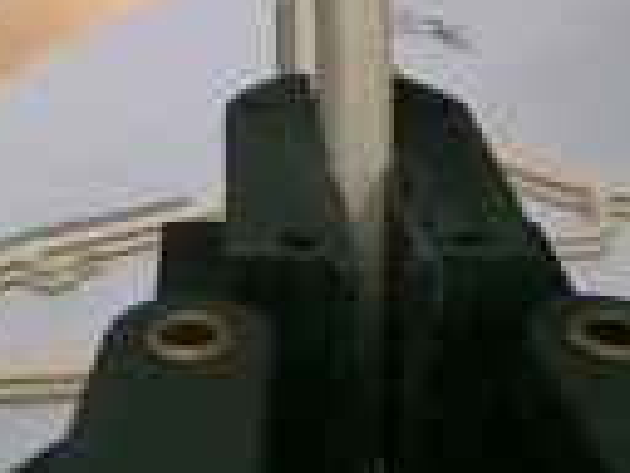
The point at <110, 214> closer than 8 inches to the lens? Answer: no
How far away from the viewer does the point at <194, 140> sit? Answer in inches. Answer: 19.5 inches
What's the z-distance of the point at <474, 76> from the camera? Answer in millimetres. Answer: 526 millimetres
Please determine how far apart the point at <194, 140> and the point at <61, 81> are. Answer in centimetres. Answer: 8.1 centimetres
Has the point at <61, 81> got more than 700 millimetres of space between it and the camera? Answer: no
